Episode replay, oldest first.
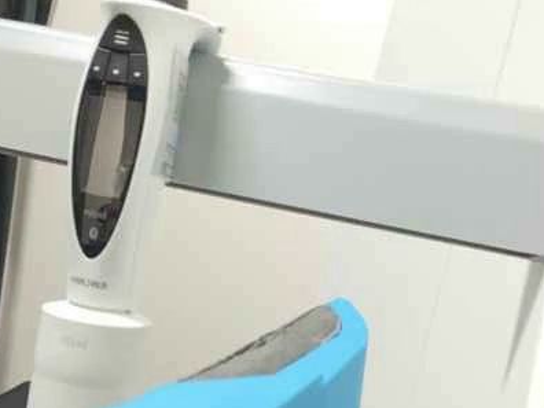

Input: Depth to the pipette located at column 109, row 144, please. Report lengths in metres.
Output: Looks like 0.206 meters.
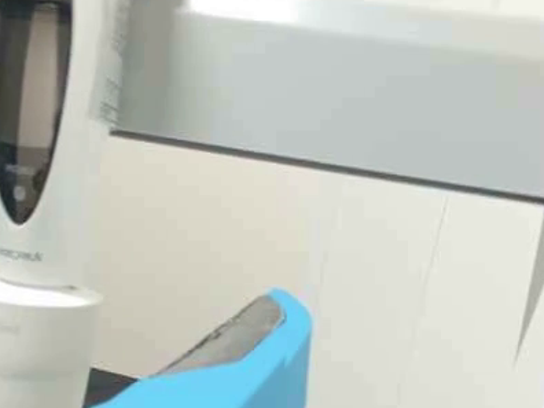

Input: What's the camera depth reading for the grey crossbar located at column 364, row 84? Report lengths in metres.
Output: Estimated at 0.177 meters.
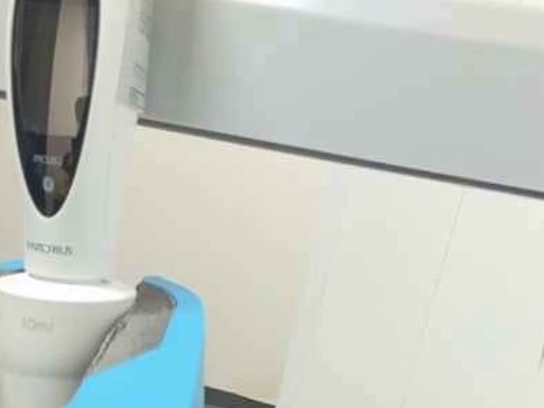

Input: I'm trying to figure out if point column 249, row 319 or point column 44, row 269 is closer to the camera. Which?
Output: Point column 44, row 269, by the look of it.
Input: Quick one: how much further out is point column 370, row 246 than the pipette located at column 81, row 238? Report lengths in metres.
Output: Point column 370, row 246 is 0.268 meters farther back.
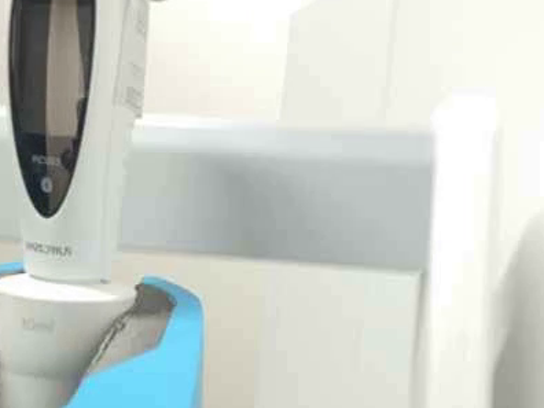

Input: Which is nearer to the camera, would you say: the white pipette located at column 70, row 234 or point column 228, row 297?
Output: Closer: the white pipette located at column 70, row 234
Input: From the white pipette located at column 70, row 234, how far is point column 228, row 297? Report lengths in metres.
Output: Somewhere around 0.901 meters.
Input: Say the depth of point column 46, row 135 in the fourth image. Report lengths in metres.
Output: The camera is 0.106 meters from point column 46, row 135 in the fourth image.
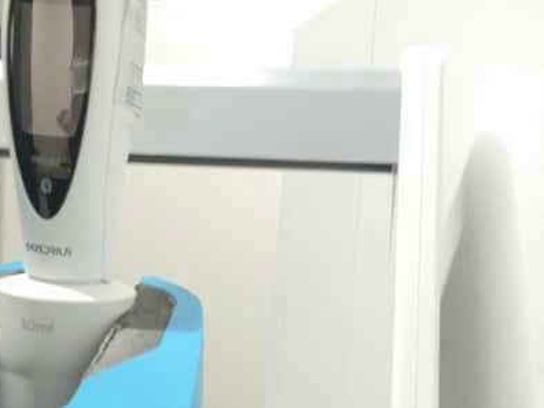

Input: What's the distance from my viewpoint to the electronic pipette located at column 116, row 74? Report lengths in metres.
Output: Looks like 0.106 meters.
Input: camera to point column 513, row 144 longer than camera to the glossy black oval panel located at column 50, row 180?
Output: yes
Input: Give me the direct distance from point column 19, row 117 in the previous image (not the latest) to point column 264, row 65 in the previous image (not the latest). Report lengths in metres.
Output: Approximately 0.876 meters.
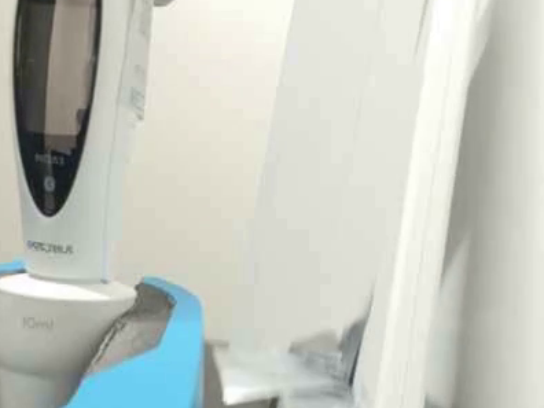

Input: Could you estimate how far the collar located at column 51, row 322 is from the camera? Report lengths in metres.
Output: About 0.106 meters.
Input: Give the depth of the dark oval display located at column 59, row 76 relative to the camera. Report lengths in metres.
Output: Somewhere near 0.104 meters.
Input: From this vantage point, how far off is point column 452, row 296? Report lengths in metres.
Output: It's about 0.330 meters away.
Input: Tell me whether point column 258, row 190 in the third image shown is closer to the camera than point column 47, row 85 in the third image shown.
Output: no
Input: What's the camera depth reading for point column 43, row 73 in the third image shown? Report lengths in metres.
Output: Approximately 0.106 meters.
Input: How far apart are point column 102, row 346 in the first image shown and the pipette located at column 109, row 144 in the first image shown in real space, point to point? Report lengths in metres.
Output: About 0.069 meters apart.
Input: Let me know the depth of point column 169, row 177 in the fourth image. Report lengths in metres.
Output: 0.217 meters.
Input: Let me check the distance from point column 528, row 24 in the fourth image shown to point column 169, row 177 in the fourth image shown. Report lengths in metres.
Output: Roughly 0.155 meters in a straight line.
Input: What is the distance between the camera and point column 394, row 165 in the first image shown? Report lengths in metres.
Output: Looks like 0.211 meters.
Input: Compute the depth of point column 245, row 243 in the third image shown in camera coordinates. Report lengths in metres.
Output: Estimated at 0.979 meters.
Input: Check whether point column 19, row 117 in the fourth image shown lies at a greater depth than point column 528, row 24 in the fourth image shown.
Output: no
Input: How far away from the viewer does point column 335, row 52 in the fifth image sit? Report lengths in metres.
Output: The camera is 0.490 meters from point column 335, row 52 in the fifth image.
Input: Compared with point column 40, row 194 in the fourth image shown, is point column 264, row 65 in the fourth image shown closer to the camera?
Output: no
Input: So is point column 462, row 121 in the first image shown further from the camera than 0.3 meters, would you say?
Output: no
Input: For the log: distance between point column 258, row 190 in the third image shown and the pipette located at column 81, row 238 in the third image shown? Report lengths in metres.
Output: ~0.854 meters
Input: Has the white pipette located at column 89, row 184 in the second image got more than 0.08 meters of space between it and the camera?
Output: yes
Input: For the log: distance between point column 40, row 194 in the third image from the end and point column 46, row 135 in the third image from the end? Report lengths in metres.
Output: Best guess: 0.011 meters.
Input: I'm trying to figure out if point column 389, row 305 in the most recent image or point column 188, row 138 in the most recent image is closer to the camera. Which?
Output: Closer: point column 389, row 305 in the most recent image
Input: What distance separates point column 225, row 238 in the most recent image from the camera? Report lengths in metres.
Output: Close to 1.072 meters.
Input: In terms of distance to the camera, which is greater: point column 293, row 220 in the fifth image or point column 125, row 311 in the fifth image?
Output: Point column 293, row 220 in the fifth image, it's more distant.
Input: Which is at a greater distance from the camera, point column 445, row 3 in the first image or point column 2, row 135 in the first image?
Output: Point column 445, row 3 in the first image, by depth.
